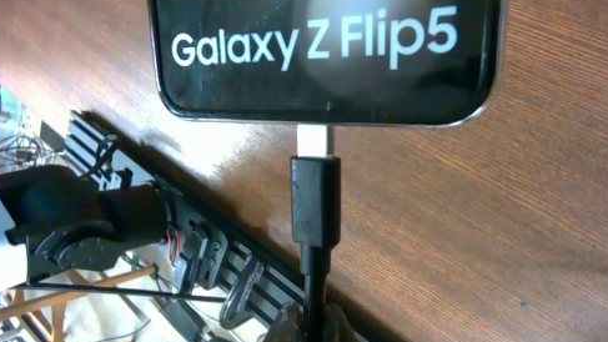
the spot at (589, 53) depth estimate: 24.0 cm
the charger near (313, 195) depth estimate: 8.4 cm
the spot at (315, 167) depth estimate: 8.2 cm
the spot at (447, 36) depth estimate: 6.2 cm
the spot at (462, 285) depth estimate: 29.6 cm
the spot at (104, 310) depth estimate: 194.6 cm
